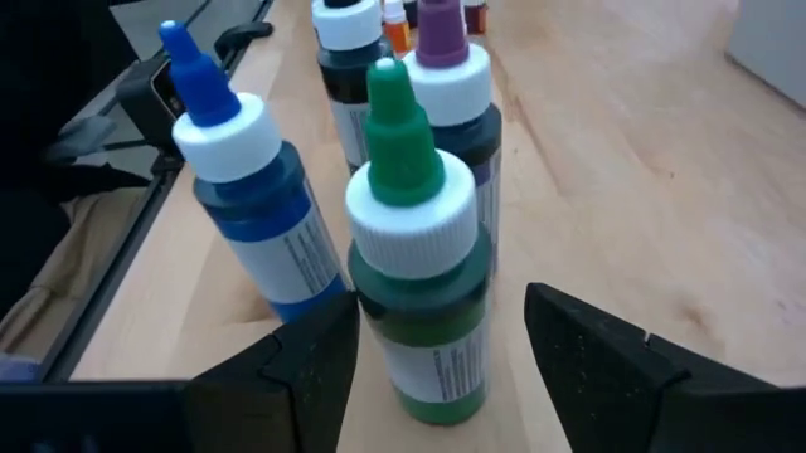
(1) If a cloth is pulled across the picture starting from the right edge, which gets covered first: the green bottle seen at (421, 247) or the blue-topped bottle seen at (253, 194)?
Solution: the green bottle
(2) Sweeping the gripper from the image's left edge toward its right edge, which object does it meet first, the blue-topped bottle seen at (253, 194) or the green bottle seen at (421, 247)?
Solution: the blue-topped bottle
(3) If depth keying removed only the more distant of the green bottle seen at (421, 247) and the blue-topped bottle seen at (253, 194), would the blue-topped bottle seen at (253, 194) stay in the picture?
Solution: no
